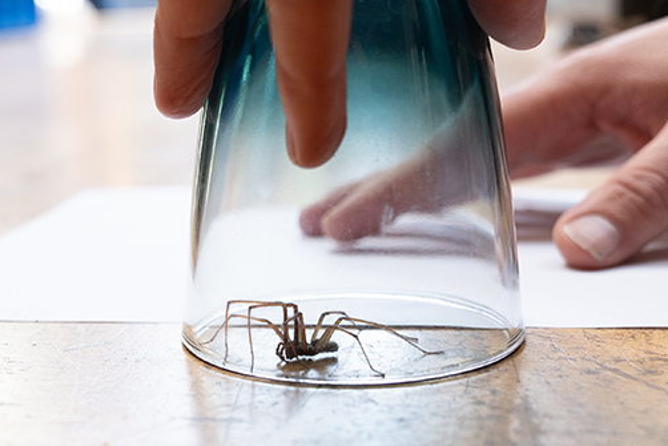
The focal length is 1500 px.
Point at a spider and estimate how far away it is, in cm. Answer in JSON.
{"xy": [298, 333], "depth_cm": 33.1}
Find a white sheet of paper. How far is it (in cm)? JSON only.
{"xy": [659, 285], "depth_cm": 40.0}
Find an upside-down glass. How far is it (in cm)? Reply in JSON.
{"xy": [369, 205], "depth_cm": 33.8}
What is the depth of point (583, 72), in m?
0.473
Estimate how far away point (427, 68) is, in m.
0.343
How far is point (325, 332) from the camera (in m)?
0.334
